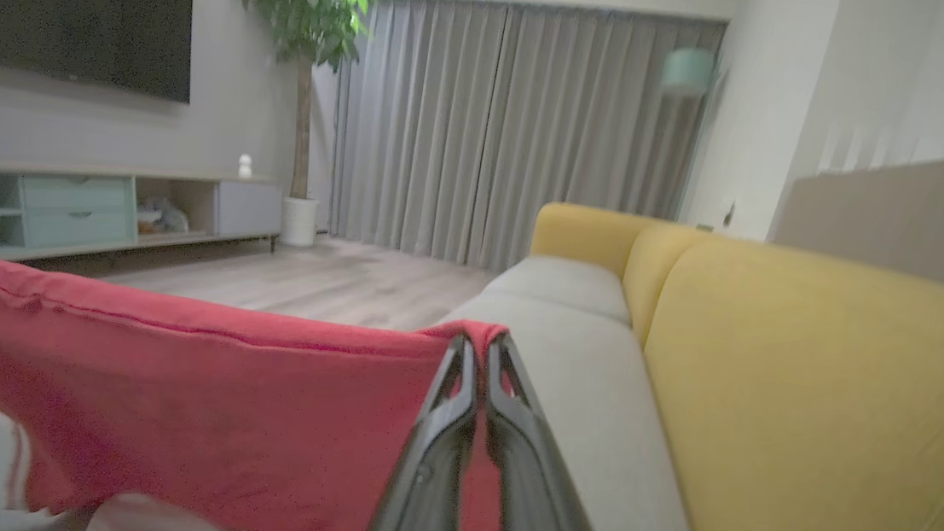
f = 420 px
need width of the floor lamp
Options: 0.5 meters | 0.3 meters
0.3 meters
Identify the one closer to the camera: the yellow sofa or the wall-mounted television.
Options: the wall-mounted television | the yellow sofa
the yellow sofa
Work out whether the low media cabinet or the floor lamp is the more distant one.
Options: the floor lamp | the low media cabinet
the floor lamp
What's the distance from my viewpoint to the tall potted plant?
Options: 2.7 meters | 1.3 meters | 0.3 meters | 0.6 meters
2.7 meters
